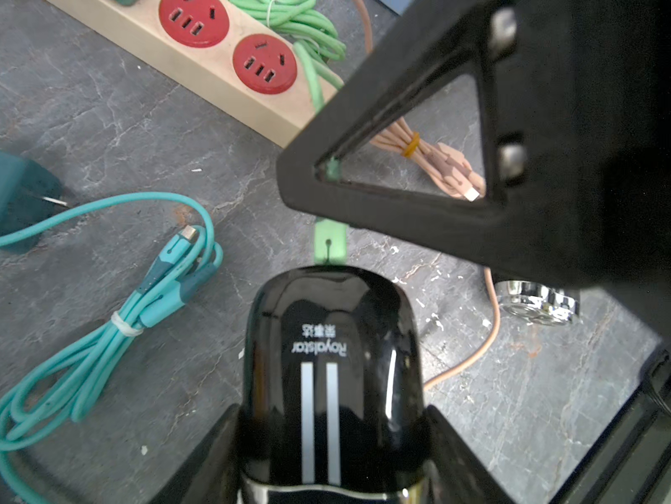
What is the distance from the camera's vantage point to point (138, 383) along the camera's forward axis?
0.143m

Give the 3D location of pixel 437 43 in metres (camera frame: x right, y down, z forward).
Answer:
(0.021, -0.040, 0.058)

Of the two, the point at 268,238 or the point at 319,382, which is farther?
the point at 268,238

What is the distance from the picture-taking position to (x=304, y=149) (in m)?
0.082

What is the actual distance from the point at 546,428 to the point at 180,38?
332mm

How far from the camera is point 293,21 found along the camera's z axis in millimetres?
177

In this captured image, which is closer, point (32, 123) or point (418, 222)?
point (418, 222)

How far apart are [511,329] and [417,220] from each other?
0.190 metres

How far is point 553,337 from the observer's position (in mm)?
219

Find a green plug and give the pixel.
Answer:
(328, 242)

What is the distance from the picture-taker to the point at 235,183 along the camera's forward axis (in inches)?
7.00

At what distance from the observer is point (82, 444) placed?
5.22 inches

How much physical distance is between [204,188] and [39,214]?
7.8 cm

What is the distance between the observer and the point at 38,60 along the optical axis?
16.2 cm

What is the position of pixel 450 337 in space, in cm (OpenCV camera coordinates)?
(7.9, 5.6, 19.6)

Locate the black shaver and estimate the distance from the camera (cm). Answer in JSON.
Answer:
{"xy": [332, 349], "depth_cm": 7.6}

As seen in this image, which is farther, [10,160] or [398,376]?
[10,160]

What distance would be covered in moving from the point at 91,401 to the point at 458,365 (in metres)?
0.209

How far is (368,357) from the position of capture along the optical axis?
76 millimetres

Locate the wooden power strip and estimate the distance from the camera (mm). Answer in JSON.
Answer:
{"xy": [202, 66], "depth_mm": 158}

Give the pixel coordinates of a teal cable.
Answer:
[108,341]
